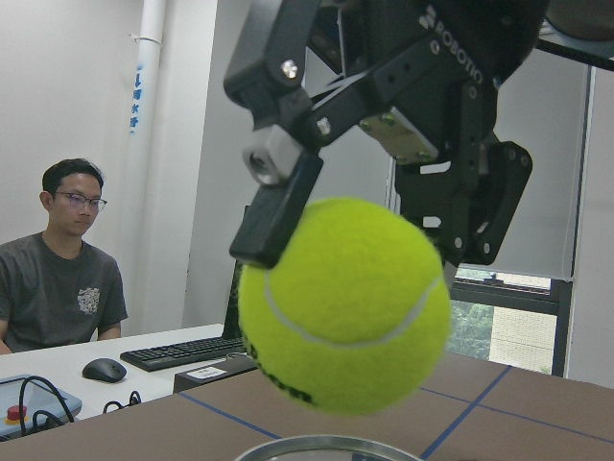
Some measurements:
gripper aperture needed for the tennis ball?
roughly 6.6 centimetres
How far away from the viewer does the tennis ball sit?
roughly 13.0 centimetres
